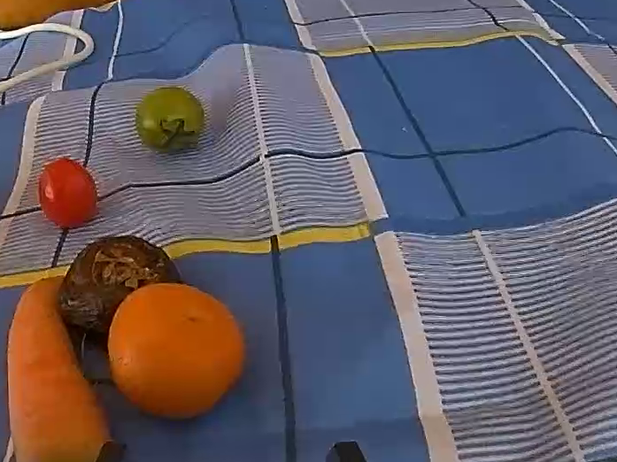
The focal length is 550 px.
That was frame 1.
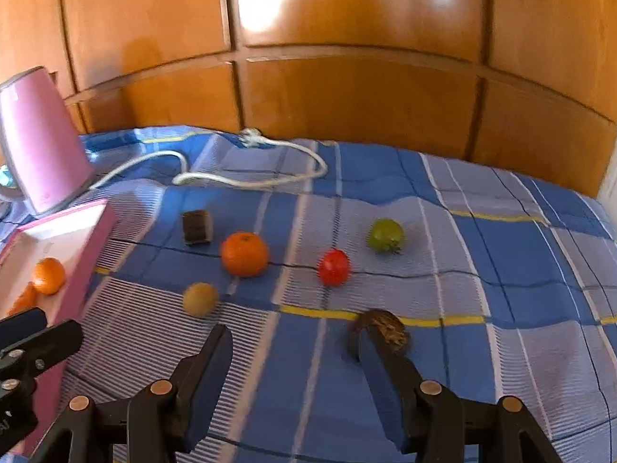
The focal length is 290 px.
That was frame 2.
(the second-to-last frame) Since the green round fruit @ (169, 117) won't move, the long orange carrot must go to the right in the image to meet it.
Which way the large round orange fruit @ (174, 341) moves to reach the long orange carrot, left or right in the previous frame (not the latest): left.
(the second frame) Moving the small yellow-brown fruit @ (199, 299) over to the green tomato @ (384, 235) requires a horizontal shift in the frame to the right.
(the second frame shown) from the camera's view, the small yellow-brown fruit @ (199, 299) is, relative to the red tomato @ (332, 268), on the left.
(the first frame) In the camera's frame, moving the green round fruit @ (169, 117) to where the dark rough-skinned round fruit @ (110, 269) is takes 13 mm to the left, 74 mm down and 55 mm back.
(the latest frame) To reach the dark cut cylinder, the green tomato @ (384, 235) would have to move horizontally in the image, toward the left.
